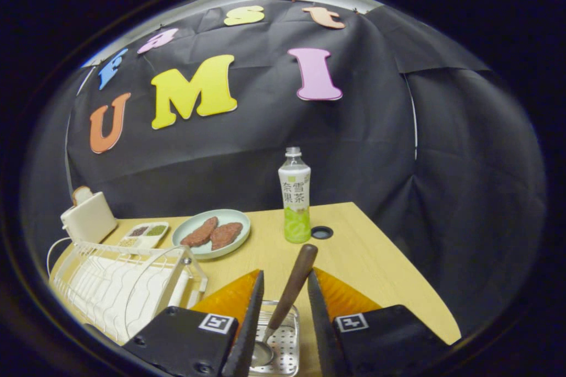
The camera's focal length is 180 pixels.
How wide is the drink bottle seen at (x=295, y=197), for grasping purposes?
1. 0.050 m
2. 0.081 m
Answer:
1.
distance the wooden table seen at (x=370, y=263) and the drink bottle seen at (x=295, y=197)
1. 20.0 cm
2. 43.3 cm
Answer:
1.
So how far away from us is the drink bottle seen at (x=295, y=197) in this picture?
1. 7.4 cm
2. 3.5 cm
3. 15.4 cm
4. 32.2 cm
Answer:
4.
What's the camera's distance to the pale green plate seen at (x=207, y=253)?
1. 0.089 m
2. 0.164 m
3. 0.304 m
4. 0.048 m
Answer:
3.
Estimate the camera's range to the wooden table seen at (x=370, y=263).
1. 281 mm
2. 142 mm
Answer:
1.
